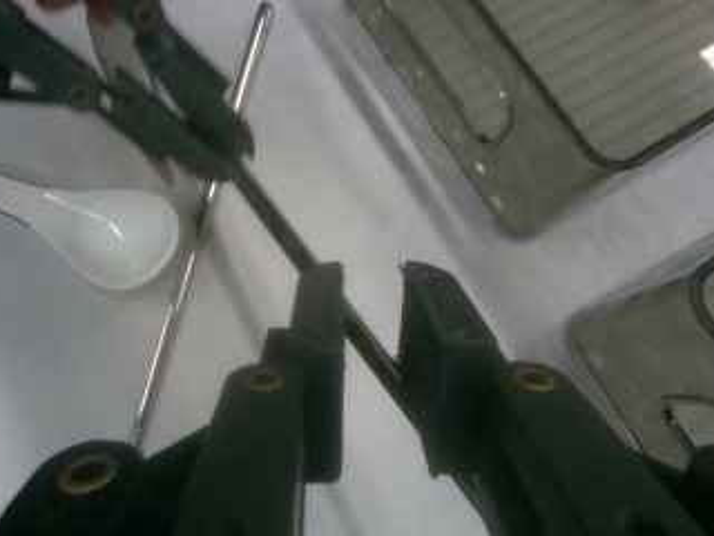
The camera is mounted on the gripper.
Which is more close to camera, pixel (x=708, y=264) or pixel (x=188, y=222)? Answer: pixel (x=708, y=264)
Depth reading at pixel (x=663, y=405)? Answer: 6.5 inches
For pixel (x=467, y=150) and pixel (x=556, y=130), which is farther from the camera? Answer: pixel (x=467, y=150)
What's the range from the camera to pixel (x=608, y=34)? Answer: 9.4 inches
